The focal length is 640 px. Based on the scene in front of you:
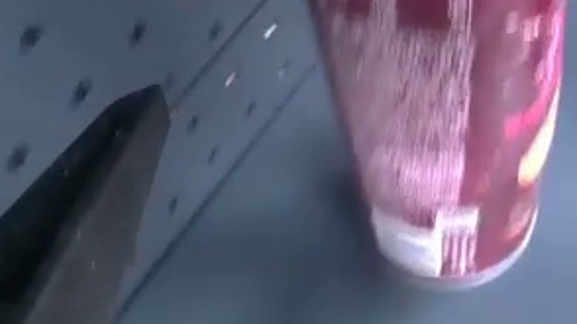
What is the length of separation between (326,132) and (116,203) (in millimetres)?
178

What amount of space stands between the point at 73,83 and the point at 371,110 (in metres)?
0.089

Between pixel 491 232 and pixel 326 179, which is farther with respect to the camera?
pixel 326 179

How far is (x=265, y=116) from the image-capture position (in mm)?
282

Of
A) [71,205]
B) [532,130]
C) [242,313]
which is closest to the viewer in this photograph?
[71,205]

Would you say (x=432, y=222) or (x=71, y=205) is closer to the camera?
(x=71, y=205)

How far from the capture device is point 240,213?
0.869ft

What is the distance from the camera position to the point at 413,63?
0.142 meters

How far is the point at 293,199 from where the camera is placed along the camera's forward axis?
0.263m

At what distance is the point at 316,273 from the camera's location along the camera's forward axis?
0.245 metres

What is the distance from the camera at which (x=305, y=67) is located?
29.1 centimetres

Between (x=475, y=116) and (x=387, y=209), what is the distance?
53mm

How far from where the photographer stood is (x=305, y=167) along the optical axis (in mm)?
269

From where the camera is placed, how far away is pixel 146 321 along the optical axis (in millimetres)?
250

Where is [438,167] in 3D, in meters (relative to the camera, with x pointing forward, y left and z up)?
(0.168, -0.040, -0.002)

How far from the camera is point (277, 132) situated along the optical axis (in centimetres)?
28.1

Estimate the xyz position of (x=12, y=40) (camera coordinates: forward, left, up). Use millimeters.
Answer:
(173, 69, 31)

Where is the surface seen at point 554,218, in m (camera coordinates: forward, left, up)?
(0.235, -0.102, -0.022)

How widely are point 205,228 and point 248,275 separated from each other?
28 millimetres

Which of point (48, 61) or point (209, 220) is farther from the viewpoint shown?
point (209, 220)

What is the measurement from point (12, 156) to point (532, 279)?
0.175 meters

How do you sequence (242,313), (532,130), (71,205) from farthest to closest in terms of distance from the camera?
(242,313)
(532,130)
(71,205)
